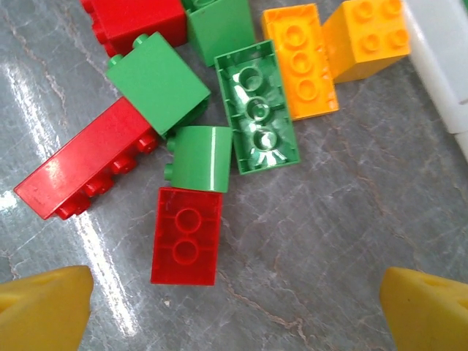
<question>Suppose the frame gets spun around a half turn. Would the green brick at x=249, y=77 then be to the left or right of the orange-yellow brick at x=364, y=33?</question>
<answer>Right.</answer>
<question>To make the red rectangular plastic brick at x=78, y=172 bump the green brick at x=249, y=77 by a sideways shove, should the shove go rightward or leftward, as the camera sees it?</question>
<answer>Rightward.</answer>
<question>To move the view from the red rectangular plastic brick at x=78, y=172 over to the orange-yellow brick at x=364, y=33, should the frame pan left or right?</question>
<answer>Right.</answer>
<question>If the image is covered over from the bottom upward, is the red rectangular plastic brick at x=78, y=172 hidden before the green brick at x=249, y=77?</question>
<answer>Yes.</answer>
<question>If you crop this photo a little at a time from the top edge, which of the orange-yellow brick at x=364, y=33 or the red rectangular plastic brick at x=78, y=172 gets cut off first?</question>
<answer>The orange-yellow brick.</answer>
